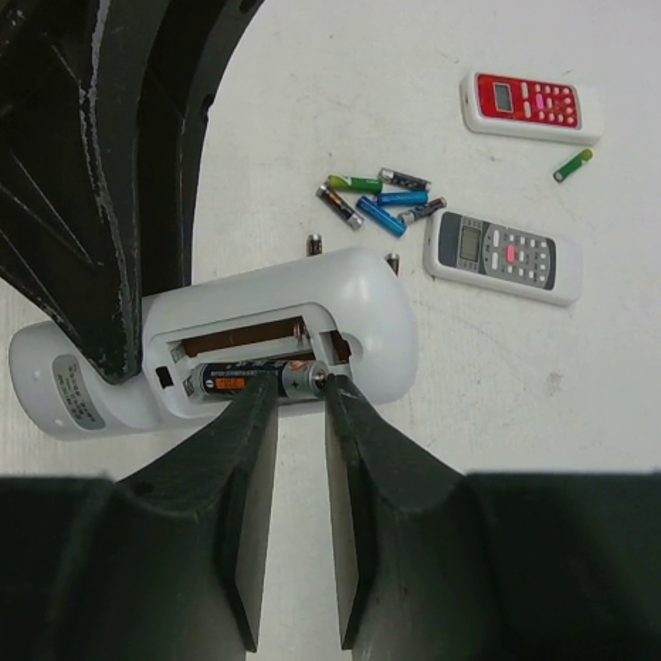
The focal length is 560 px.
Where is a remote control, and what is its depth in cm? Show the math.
Position in the image: (473, 250)
Edges: (497, 289), (512, 227)
Apparent size = √((512 - 497)² + (289 - 227)²) = 64 px
Actual size ≈ 5.2 cm
Depth = focal length × actual size / apparent size = 560 × 5.2 / 64 = 45.5 cm
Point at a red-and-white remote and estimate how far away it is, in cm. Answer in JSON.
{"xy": [509, 107], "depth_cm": 47.3}
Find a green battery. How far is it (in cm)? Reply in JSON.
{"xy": [579, 160], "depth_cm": 48.5}
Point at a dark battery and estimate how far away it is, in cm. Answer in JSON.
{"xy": [302, 378], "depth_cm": 15.0}
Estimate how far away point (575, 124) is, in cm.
48.4
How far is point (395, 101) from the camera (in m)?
0.466
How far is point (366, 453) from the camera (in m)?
0.090
